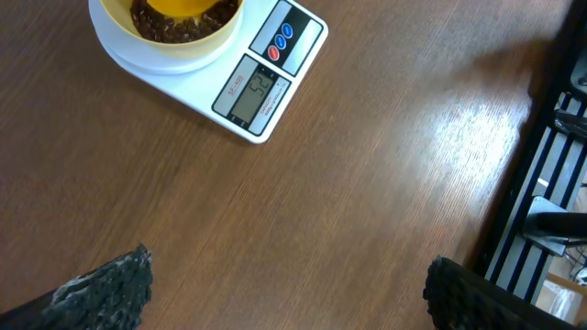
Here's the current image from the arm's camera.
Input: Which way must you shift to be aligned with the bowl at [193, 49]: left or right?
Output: left
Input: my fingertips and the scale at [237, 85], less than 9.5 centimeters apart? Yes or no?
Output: no
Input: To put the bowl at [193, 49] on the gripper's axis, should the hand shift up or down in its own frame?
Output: up
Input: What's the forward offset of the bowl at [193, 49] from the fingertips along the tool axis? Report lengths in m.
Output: 0.193
